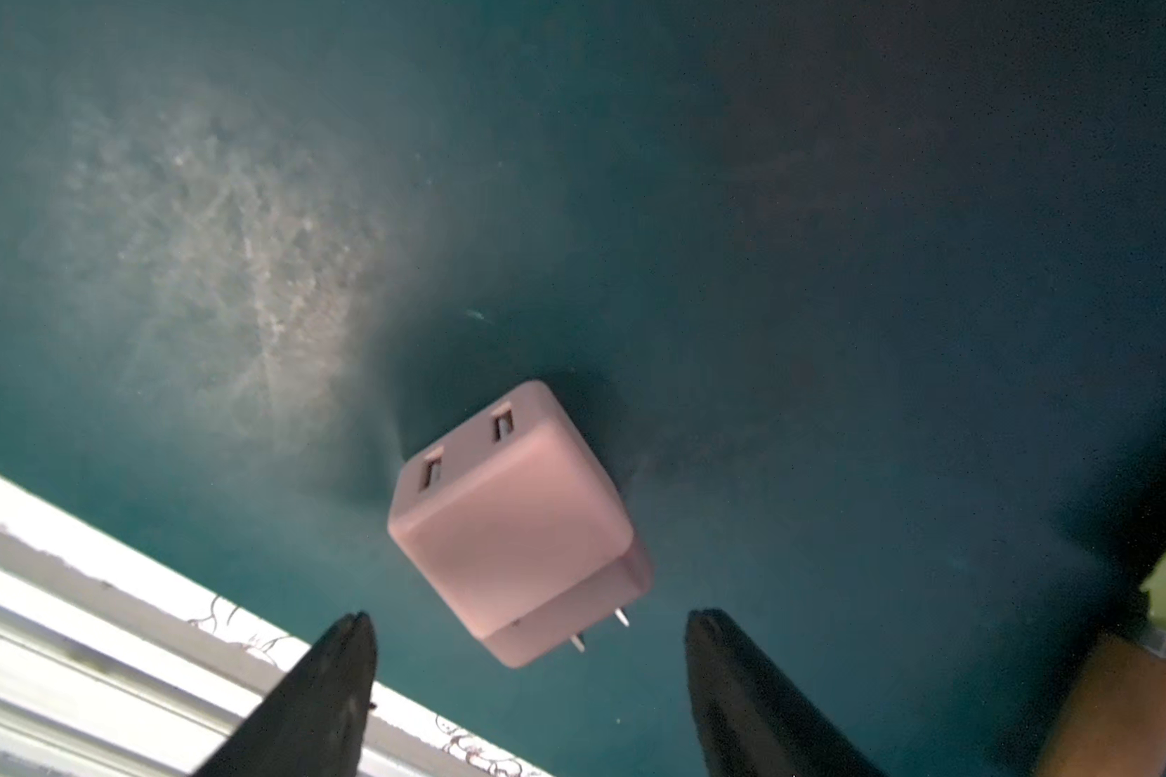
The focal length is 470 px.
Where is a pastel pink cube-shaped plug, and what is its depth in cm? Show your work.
Position in the image: (508, 519)
Endpoints: (449, 432), (582, 629)
Span in the image = sqrt((582 - 449)^2 + (629 - 432)^2) = 238 px
Actual span ≈ 5.1 cm
Distance from the camera = focal length * actual span / span in the image = 470 * 5.1 / 238 = 10.1 cm
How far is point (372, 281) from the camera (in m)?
0.100
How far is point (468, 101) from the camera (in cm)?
9.0
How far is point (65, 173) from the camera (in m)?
0.087
